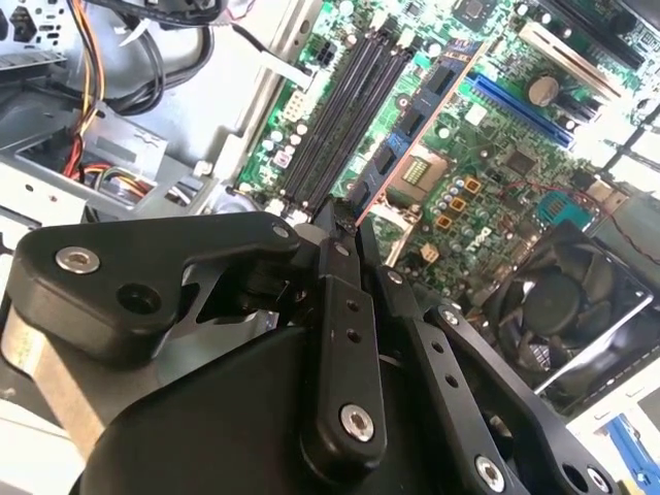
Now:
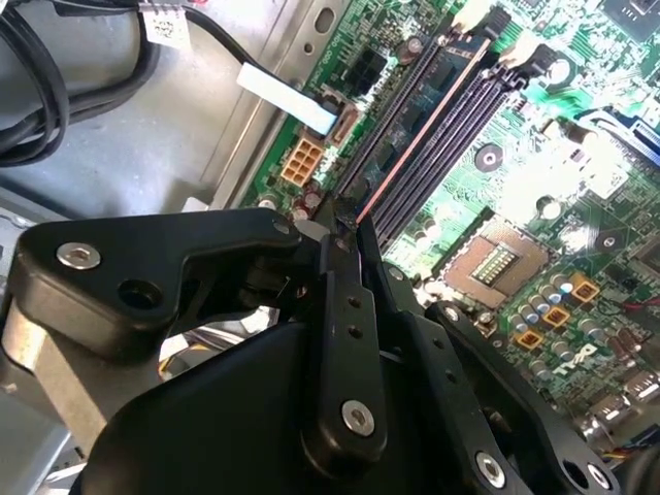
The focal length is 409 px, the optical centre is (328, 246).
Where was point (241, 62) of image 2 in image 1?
[260, 51]
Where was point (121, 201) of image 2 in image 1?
[186, 141]
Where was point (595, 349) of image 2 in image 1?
[490, 230]
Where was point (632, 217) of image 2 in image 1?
[494, 136]
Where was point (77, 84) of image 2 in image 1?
[168, 67]
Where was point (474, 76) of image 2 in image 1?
[386, 54]
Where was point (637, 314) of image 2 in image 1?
[511, 203]
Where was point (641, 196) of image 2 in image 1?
[497, 123]
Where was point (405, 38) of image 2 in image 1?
[348, 35]
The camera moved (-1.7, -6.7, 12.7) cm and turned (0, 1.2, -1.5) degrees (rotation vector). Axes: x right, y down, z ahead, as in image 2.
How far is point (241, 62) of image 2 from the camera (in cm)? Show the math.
Same point in image 1: (260, 51)
Lens distortion: small
Without the rotation = (260, 51) rotated by (0, -1.2, 1.5) degrees = (256, 48)
Disparity in x = 256 - 241 = 15 px
Pixels from centre = 256 - 328 = -72 px
Depth = (focal length × move right - pixels from centre × move ahead) / disparity = (409 × (-1.7) - (-72) × 12.7) / 15 = (-695.3 - (-914.4)) / 15 = 219.1 / 15 = 14.6 cm
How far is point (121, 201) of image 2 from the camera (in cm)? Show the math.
Same point in image 1: (186, 141)
Lens distortion: small
Without the rotation = (186, 141) rotated by (0, -1.2, 1.5) degrees = (179, 136)
Disparity in y = 136 - 201 = -65 px
Pixels from centre = 136 - 246 = -110 px
Depth = (focal length × move down - pixels from centre × move ahead) / disparity = (409 × (-6.7) - (-110) × 12.7) / (-65) = (-2740.3 - (-1397)) / (-65) = -1343.3 / (-65) = 20.7 cm
